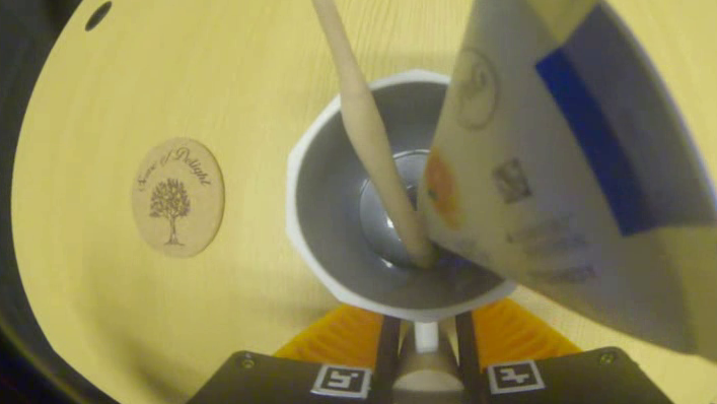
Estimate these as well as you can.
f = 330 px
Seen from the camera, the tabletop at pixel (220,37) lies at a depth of 22 cm.
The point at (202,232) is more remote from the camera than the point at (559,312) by 5 cm.
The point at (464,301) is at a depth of 9 cm.
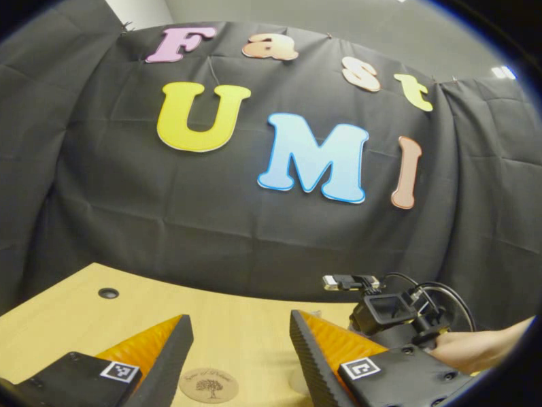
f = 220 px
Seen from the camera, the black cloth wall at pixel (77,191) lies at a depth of 67 cm.
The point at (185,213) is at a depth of 76 cm.
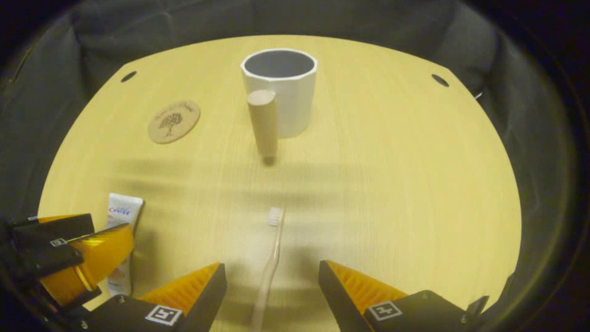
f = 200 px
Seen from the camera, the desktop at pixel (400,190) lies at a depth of 21 cm.
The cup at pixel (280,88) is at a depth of 17 cm.
